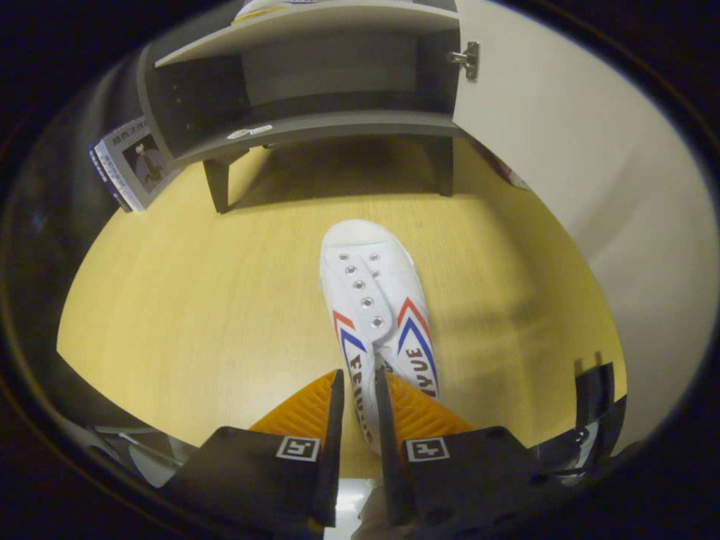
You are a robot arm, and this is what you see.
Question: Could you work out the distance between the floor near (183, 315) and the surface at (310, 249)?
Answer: 17.6 centimeters

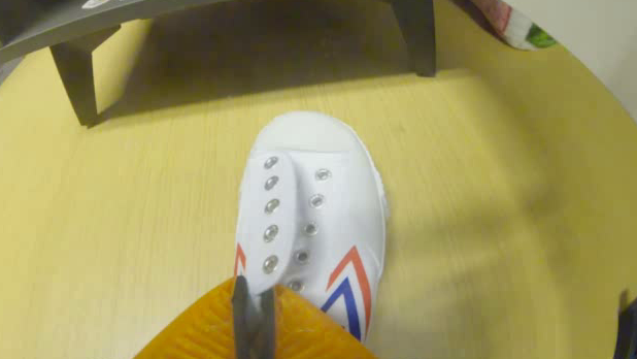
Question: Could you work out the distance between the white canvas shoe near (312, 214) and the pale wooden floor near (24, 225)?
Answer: 24.5 centimeters

